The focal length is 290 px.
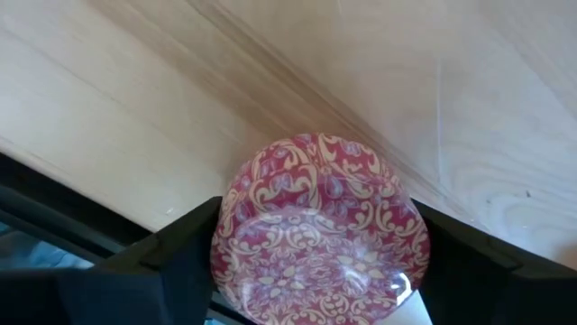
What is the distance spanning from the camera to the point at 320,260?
0.277 feet

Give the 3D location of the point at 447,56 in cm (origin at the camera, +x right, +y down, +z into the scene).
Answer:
(5.2, -3.4, 9.4)

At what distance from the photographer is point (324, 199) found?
76 millimetres

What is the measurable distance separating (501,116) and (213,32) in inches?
4.07

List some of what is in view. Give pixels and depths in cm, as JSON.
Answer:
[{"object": "round wall", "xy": [225, 244], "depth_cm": 8.1}, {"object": "red patterned round jar", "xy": [321, 229], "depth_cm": 8.0}]

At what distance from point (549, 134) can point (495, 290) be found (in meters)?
0.08

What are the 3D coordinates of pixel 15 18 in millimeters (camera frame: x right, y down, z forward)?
(-84, -44, 90)

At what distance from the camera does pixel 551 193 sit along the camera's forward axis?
0.12 metres

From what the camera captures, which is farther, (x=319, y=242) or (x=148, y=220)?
(x=148, y=220)

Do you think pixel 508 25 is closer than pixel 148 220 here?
Yes

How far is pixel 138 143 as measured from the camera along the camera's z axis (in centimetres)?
11.0

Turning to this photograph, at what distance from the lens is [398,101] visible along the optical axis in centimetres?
10.1

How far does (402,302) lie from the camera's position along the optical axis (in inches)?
3.55

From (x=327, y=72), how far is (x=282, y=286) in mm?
69

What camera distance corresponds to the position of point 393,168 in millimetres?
114

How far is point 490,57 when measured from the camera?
94mm

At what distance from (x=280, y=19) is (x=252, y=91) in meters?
0.02

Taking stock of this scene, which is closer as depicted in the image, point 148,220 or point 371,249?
point 371,249
